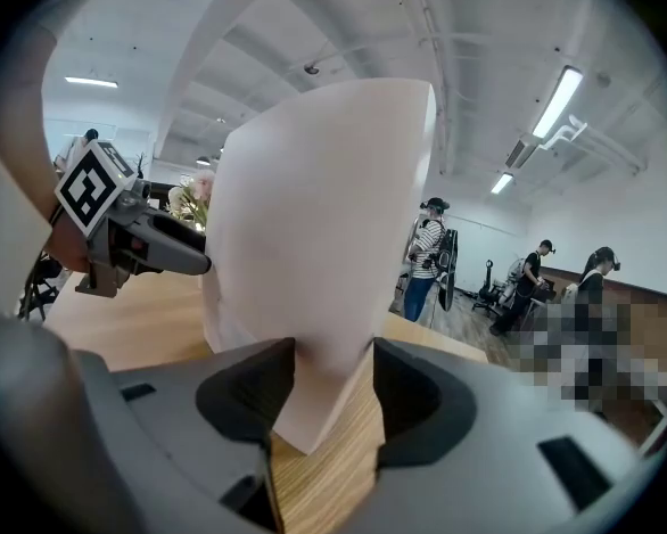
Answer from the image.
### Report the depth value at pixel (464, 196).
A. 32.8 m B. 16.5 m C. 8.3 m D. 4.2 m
D. 4.2 m

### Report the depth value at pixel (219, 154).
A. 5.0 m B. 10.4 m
A. 5.0 m

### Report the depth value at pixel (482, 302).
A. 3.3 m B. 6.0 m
A. 3.3 m

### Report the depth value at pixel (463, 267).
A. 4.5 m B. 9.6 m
A. 4.5 m

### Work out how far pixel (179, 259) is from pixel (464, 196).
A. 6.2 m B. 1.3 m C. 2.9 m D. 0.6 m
A. 6.2 m

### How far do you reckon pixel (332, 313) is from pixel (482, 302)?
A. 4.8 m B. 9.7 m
A. 4.8 m

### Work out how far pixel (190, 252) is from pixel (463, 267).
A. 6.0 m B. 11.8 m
A. 6.0 m

